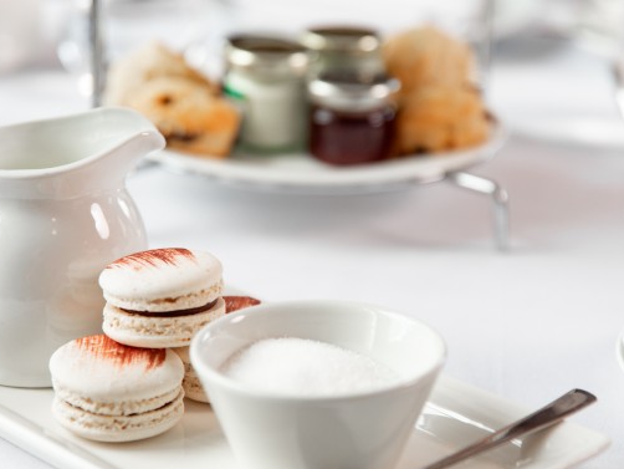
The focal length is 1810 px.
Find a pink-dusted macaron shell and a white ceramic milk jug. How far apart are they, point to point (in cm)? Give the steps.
Pink-dusted macaron shell: pixel (116, 390), depth ≈ 59.7 cm
White ceramic milk jug: pixel (19, 238), depth ≈ 63.2 cm
Difference in the image plane ≈ 6.4 cm
Depth difference = 63.2 − 59.7 = 3.5 cm
Straight-line distance = √(difference in the image plane² + depth difference²) = √(6.4² + 3.5²) = 7.3 cm
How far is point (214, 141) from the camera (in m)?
0.861
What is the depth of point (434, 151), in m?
0.884
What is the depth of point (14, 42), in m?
1.109
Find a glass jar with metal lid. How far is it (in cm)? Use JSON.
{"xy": [267, 90], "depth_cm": 88.5}
